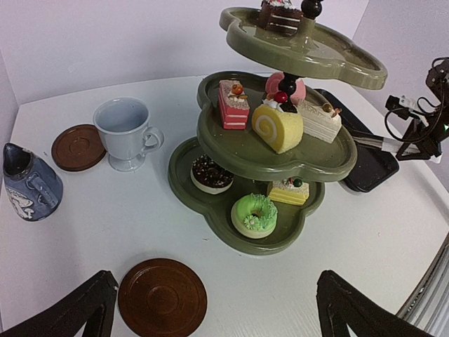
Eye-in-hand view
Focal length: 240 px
> Given the white mug seen at x=122, y=119 and the black tray seen at x=376, y=165, return the one farther from the camera. Use a full sentence.
Given the white mug seen at x=122, y=119 and the black tray seen at x=376, y=165, the farther one from the lens is the black tray.
> distance the black tray seen at x=376, y=165 and the white mug seen at x=122, y=119
Use a full sentence.
Measured in 3D, the distance from the black tray seen at x=376, y=165 to the white mug seen at x=122, y=119 is 0.589 metres.
> The yellow roll seen at x=281, y=129, length end to end? Use a full sentence.
The actual length of the yellow roll seen at x=281, y=129 is close to 0.060 metres.
